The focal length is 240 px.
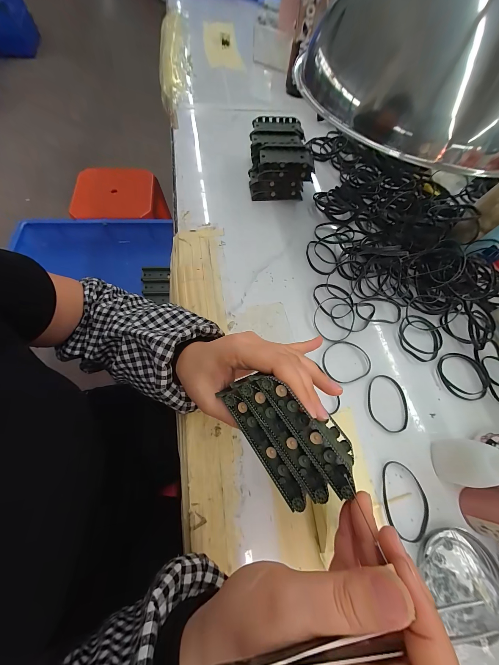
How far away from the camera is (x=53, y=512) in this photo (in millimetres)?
318

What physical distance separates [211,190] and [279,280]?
0.973 ft

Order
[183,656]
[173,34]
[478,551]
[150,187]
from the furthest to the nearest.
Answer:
[150,187] → [173,34] → [478,551] → [183,656]

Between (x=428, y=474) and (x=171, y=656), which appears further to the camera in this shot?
(x=428, y=474)

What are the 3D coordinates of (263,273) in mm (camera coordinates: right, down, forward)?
(21, -92, 370)

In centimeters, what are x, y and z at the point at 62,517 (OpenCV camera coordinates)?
(-25.1, 24.8, 32.2)

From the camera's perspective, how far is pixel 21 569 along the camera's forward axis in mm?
275

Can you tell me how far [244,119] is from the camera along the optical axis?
1.919ft

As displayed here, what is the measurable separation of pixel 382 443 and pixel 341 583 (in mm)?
199

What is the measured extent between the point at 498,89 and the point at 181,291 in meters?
0.38

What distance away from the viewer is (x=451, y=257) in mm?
334

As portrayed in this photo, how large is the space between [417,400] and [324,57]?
0.40 metres

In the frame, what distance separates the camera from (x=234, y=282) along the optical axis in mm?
358

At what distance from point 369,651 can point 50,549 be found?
381mm

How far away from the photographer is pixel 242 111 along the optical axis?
57.7cm

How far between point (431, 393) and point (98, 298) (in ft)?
1.48

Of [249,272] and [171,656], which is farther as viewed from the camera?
[249,272]

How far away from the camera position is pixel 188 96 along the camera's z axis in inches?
22.85

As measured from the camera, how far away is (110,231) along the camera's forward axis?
2.306 ft

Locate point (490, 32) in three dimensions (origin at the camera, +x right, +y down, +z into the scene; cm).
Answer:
(19.9, -24.7, 19.7)

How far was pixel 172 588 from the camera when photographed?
0.16m

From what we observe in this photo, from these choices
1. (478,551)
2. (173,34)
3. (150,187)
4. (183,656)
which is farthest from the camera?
(150,187)

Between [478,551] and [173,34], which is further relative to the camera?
[173,34]
